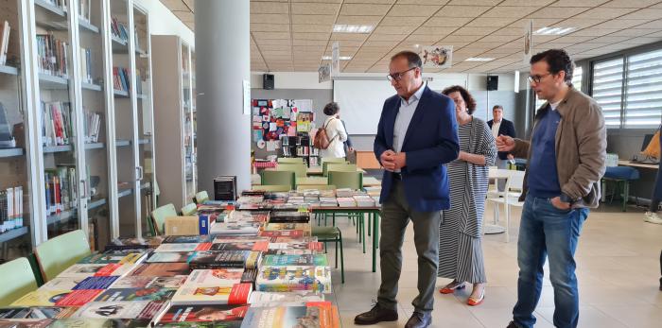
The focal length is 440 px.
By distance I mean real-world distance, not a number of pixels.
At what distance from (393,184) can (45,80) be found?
2.19 m

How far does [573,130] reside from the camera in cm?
218

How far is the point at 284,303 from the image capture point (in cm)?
144

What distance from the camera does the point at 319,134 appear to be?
284 inches

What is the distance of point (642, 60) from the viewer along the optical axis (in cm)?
851

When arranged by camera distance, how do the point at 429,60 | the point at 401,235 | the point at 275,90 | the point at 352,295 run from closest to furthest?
the point at 401,235, the point at 352,295, the point at 429,60, the point at 275,90

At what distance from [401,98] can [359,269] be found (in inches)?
80.6

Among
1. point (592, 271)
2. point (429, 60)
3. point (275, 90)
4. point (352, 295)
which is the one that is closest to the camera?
point (352, 295)

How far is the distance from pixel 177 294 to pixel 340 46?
7.93 m

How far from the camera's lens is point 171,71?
5.05 meters

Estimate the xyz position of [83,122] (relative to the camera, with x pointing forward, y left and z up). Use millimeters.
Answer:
(3197, 1788, 301)

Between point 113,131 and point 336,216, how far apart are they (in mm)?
3760

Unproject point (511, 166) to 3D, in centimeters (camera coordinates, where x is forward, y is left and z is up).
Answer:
(780, -318, -5)

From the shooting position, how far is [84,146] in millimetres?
3180

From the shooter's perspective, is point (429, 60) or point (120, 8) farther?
point (429, 60)

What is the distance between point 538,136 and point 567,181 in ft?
1.09

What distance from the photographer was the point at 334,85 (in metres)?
12.9

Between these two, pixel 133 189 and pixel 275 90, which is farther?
pixel 275 90

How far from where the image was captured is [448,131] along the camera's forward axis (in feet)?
8.13

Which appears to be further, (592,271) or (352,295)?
(592,271)

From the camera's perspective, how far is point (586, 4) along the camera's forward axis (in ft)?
18.8

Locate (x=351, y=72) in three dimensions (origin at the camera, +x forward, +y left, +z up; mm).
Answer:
(12805, -589, 2656)

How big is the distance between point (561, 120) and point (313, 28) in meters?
5.54
